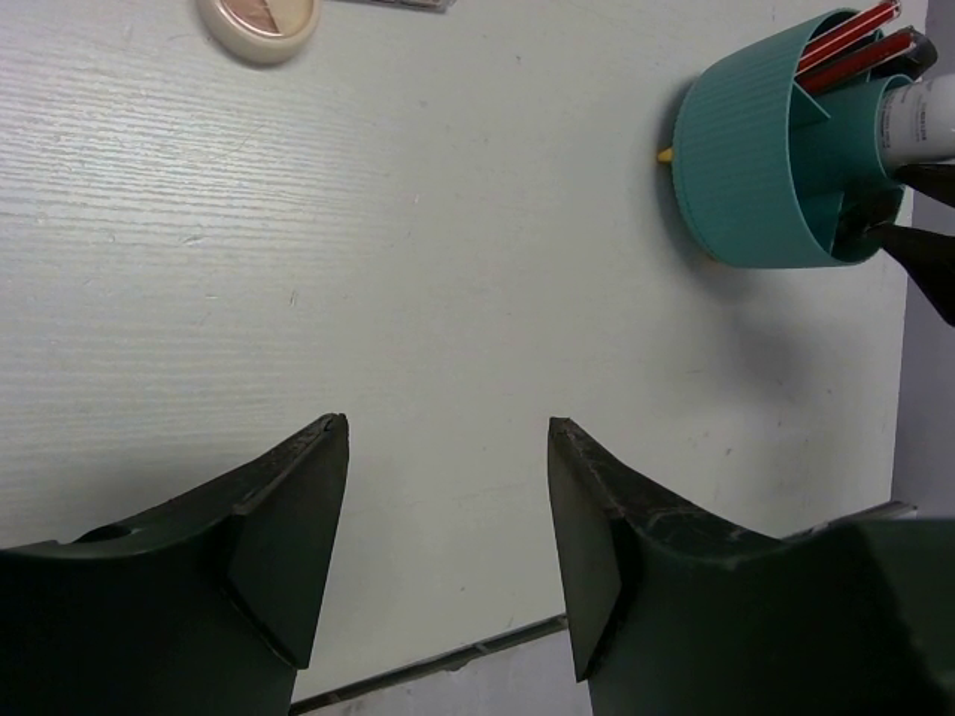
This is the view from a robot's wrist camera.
- is the white bottle on the left of the claw? True or false?
- False
- To bring the round beige compact to the white bottle, is the motion to the right or to the left in the image?
- Right
- Moving 0.5 m along the pointing direction, do the gripper's fingertips undershoot the white bottle? True or false?
- False
